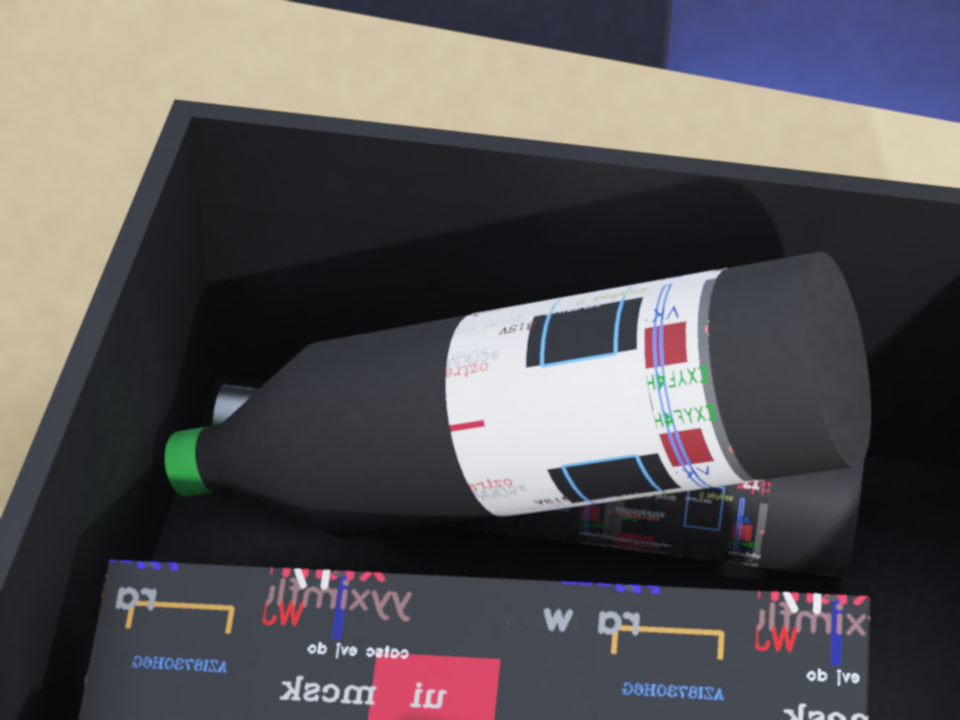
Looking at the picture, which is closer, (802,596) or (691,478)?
(802,596)

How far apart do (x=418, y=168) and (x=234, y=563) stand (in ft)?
0.673

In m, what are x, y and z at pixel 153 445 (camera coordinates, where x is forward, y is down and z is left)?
(1.048, 0.039, 0.150)

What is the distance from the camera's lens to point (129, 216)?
994mm

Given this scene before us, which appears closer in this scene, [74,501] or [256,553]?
[74,501]

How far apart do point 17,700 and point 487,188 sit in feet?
1.059

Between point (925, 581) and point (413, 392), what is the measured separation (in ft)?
0.919

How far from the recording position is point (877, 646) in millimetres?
1042

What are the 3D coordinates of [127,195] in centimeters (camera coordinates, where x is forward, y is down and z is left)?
(126.4, -9.1, 19.5)

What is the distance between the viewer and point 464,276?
108.6cm

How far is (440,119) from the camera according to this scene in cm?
131.6

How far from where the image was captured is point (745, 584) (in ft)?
3.502

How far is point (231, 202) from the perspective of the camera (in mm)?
1077

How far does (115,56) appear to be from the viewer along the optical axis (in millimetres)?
1354

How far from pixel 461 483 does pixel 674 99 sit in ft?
1.472

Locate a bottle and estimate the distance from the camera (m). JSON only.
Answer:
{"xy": [553, 404], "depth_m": 0.923}

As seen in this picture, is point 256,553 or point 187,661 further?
point 256,553

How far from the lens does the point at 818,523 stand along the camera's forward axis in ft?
3.355
